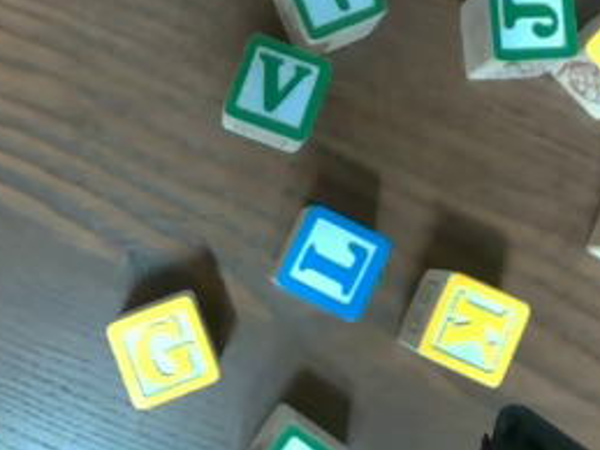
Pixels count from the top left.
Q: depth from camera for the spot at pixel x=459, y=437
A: 11.4 inches.
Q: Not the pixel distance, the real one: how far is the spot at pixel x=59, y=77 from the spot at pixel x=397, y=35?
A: 5.1 inches.
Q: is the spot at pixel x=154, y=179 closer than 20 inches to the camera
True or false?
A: True.
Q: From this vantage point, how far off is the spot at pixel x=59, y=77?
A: 10.8 inches.
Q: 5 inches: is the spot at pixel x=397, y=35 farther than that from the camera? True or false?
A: True.
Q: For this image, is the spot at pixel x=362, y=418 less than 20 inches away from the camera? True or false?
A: True.
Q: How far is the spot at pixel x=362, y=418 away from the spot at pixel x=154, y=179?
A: 4.6 inches.
